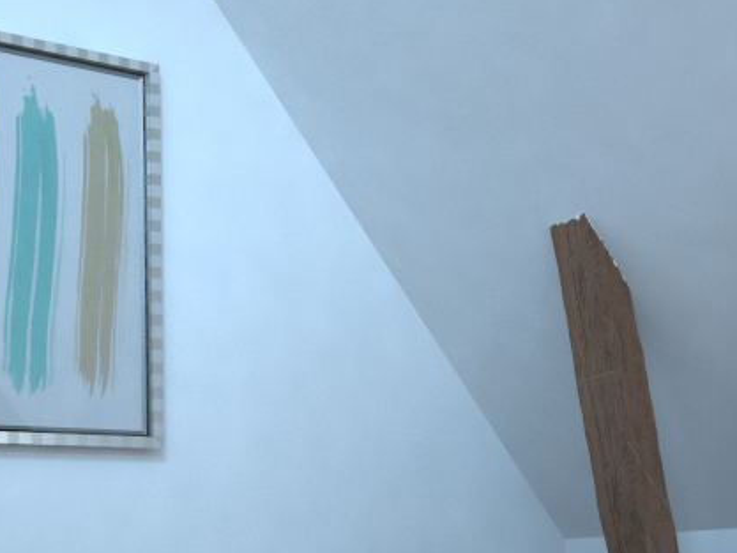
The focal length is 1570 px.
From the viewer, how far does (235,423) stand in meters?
4.84

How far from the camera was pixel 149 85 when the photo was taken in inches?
189

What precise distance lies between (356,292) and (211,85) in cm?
85

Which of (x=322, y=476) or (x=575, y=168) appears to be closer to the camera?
(x=575, y=168)

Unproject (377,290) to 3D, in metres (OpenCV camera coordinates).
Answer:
(0.03, 0.05, 5.31)

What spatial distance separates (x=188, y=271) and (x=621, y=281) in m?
1.32

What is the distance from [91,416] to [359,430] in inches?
40.5

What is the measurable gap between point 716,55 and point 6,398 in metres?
2.12

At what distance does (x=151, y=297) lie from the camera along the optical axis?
4.67 metres

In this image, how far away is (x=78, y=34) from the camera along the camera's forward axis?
4708 mm

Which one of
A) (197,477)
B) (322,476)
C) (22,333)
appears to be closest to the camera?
(22,333)

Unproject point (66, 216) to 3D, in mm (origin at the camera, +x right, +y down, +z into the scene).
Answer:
(-878, -175, 4534)

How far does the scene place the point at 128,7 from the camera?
4845mm

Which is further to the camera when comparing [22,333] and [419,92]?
[419,92]

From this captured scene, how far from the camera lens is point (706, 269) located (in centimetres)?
454

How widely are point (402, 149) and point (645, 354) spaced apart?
100 centimetres

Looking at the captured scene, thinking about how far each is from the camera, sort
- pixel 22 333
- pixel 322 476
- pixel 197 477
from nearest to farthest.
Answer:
pixel 22 333 < pixel 197 477 < pixel 322 476

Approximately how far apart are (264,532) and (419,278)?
1.03 metres

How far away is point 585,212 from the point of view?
15.4 feet

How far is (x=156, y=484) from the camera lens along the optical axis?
4.61 m

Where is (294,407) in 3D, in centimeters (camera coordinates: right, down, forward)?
(-24, 42, 500)

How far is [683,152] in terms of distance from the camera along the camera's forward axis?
4.34m
